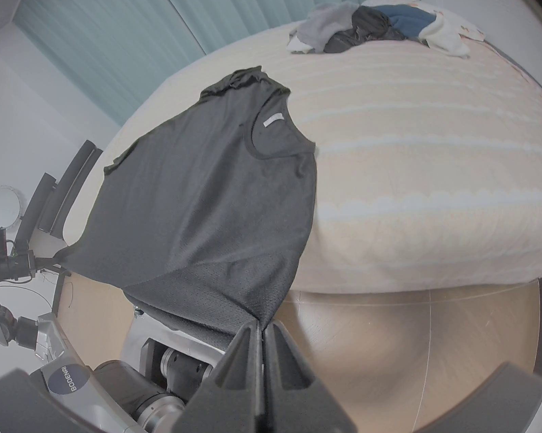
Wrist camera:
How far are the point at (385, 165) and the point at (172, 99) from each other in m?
0.76 meters
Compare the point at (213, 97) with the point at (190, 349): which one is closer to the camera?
the point at (190, 349)
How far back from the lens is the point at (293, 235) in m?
0.15 meters
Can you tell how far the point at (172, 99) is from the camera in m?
0.56 meters
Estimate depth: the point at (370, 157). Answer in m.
0.17 meters
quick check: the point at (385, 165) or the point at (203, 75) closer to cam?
the point at (385, 165)
